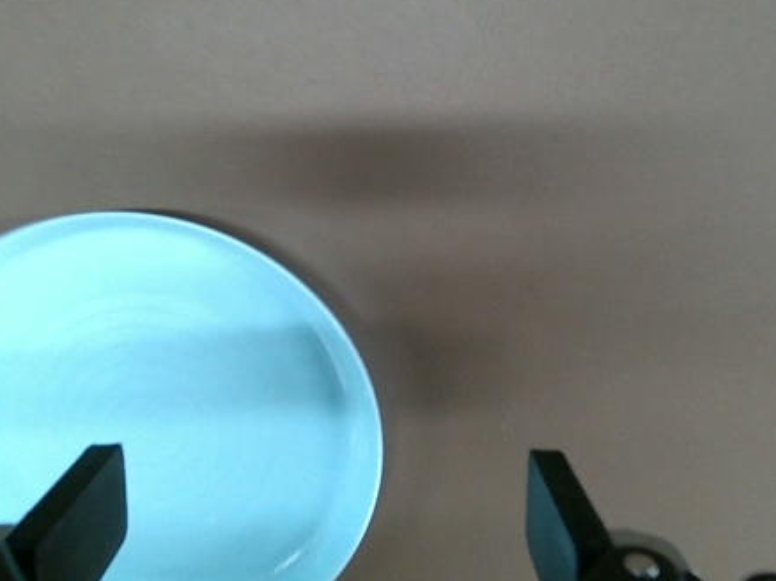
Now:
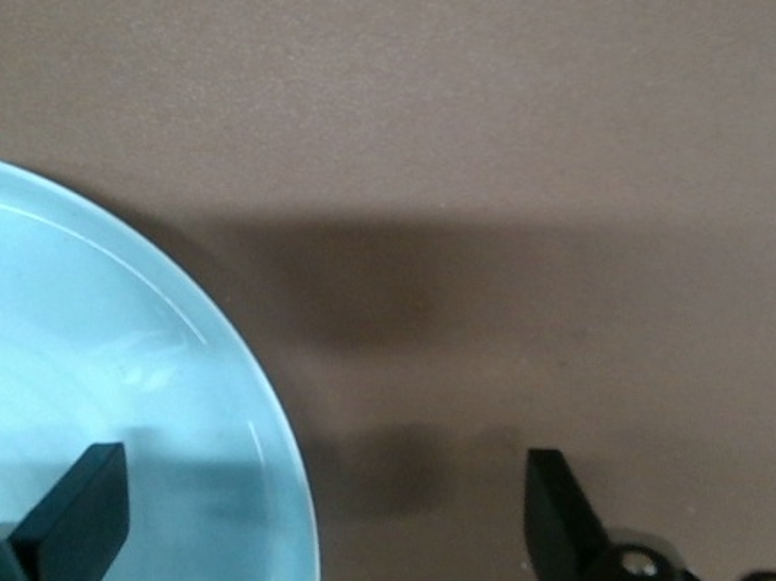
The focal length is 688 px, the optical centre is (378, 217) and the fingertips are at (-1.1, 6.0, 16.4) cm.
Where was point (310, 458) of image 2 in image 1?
[364, 346]
